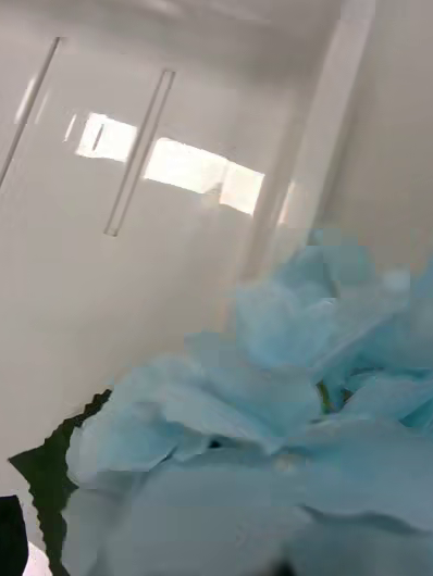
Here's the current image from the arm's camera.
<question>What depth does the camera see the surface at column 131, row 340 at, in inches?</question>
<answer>6.5</answer>
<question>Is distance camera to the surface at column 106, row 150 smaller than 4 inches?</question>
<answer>No</answer>
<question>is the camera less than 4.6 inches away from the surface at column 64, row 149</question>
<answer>No</answer>
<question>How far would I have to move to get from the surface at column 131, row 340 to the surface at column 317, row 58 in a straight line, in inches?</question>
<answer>5.2</answer>
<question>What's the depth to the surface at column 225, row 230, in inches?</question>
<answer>6.8</answer>
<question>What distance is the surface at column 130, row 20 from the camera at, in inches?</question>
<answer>7.2</answer>
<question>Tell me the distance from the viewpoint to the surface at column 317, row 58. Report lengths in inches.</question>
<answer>6.6</answer>
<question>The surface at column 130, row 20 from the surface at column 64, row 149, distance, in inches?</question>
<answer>2.5</answer>
